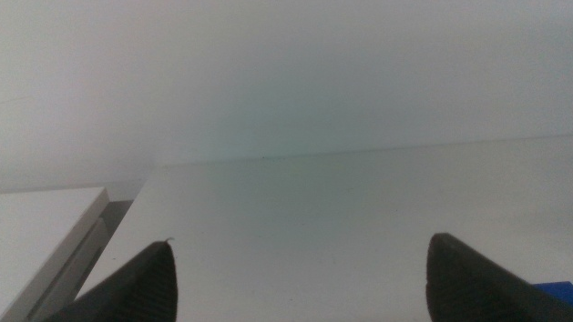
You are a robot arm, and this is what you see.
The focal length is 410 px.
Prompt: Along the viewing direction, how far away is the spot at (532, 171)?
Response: The camera is 54.7 cm from the spot at (532, 171).

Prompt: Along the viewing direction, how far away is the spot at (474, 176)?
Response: The camera is 54.6 cm from the spot at (474, 176).

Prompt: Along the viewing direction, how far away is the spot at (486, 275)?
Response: The camera is 9.0 cm from the spot at (486, 275).

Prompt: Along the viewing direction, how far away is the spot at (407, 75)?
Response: The camera is 59.4 cm from the spot at (407, 75).

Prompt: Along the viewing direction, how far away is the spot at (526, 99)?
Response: The camera is 61.4 cm from the spot at (526, 99).

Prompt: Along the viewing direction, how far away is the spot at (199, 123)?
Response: The camera is 62.1 cm from the spot at (199, 123).

